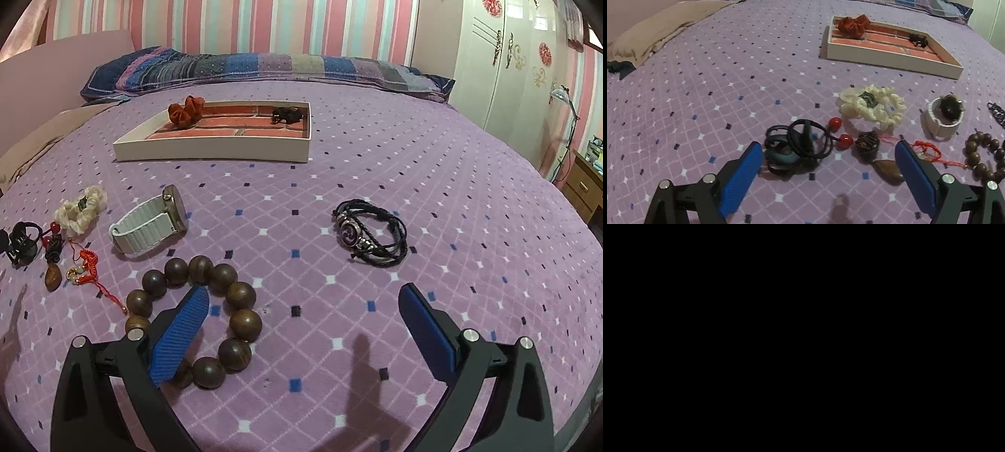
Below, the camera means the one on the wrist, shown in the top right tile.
What's the dark carved pendant located at [866, 146]'s width? Use inches. Number only.
=> 1.0
For this photo, is the dark carved pendant located at [866, 146] or the white-strapped watch located at [943, 115] closer to the camera?
=> dark carved pendant
